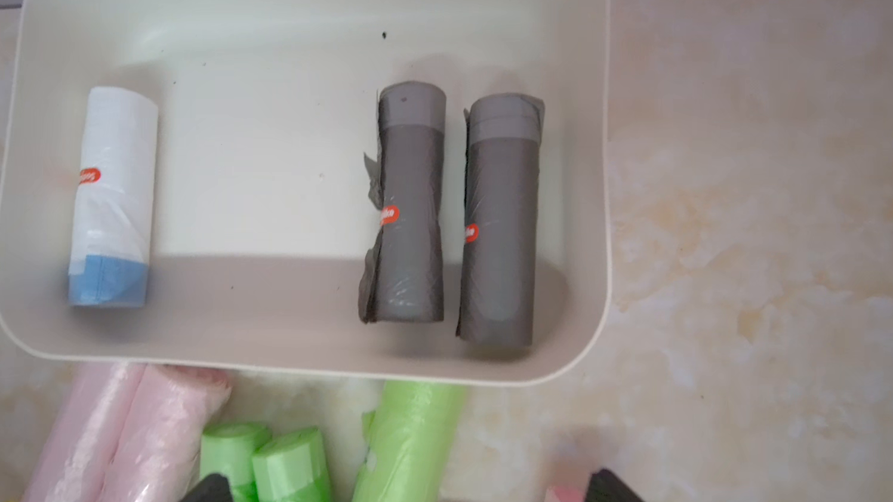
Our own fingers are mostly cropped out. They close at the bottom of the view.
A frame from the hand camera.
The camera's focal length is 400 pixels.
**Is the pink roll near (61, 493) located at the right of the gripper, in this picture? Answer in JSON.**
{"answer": false}

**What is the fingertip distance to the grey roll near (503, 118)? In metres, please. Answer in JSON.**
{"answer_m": 0.220}

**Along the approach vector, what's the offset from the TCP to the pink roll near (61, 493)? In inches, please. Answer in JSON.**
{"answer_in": 4.3}

